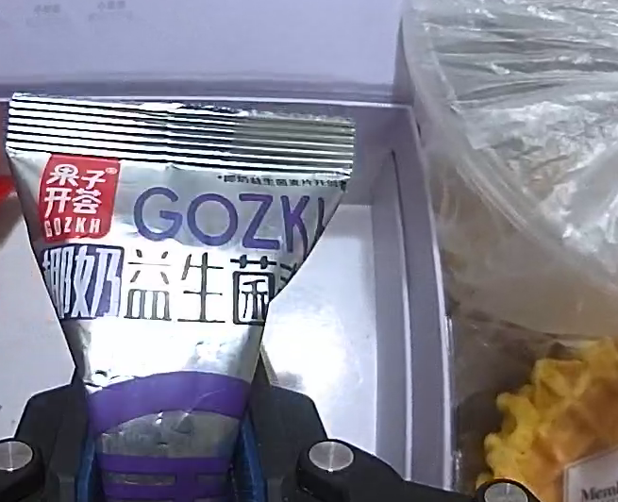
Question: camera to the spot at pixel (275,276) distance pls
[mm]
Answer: 97 mm.

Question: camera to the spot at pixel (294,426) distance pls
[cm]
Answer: 9.1 cm.

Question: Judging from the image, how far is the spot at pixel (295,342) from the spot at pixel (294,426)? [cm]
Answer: 9.5 cm.

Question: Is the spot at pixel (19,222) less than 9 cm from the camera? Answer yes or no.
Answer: No.

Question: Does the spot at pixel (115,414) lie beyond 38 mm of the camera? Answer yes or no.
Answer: Yes.

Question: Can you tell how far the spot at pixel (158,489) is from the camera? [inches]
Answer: 3.3 in.

